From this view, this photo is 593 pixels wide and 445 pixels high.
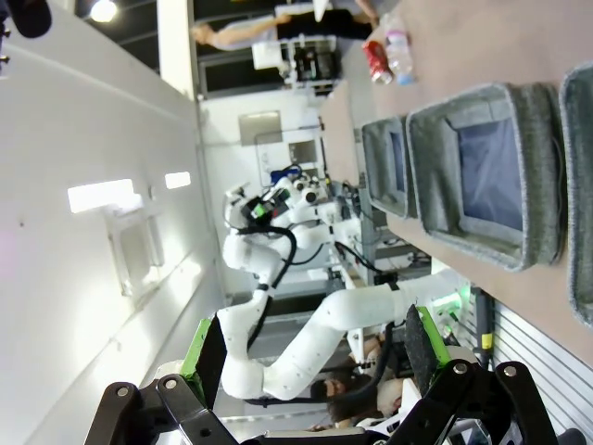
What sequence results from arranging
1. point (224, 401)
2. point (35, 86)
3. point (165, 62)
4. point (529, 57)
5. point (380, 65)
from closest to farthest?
point (529, 57) < point (380, 65) < point (35, 86) < point (224, 401) < point (165, 62)

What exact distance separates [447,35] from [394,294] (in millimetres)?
653

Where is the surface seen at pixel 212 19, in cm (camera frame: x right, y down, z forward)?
(-157.8, -410.4, 554.3)

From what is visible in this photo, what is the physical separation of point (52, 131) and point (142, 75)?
2.019m

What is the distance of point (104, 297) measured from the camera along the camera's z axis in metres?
2.377

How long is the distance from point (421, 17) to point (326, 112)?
1815 mm

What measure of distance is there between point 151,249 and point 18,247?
1902 mm

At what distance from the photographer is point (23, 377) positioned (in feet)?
4.295

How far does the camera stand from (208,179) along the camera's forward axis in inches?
242.94

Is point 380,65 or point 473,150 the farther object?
point 380,65

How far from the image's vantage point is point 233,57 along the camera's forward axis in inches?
241.60

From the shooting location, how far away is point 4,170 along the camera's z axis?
4.552 ft

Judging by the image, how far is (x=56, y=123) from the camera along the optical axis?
190.7 cm

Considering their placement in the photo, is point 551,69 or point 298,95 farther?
point 298,95

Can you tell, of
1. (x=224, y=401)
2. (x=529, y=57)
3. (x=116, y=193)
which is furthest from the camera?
(x=224, y=401)

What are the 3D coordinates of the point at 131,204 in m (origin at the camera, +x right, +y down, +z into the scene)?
(-1.607, -0.268, 3.081)

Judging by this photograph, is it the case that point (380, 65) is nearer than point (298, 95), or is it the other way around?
point (380, 65)

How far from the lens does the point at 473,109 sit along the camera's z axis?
0.459 metres

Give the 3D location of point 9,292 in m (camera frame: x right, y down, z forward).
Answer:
(-1.558, 0.333, 1.364)

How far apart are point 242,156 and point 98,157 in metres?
3.791

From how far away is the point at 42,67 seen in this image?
65.52 inches

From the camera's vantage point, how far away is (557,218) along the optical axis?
30.1 cm

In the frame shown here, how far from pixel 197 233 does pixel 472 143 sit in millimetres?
5092
